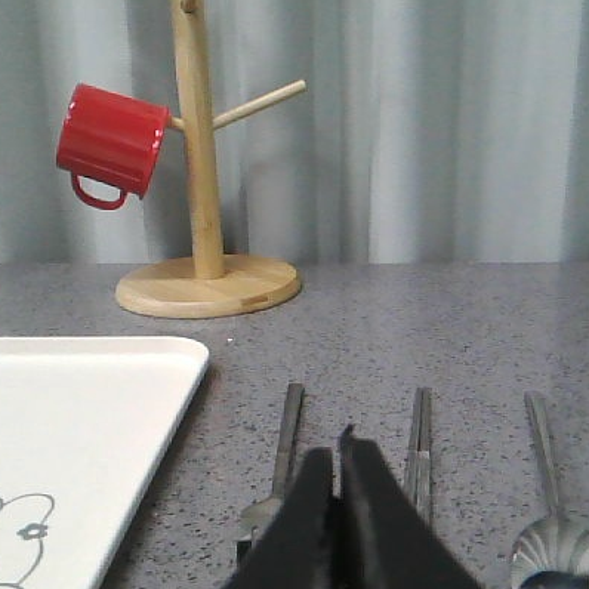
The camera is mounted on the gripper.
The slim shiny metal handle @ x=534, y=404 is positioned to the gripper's right.
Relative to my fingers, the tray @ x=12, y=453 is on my left.
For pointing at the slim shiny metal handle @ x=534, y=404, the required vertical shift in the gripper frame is down.
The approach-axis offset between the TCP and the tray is 8.1 inches.
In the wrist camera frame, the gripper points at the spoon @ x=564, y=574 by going down.
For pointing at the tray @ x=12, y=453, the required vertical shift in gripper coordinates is down.
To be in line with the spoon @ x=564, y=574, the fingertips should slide 3.1 inches right.
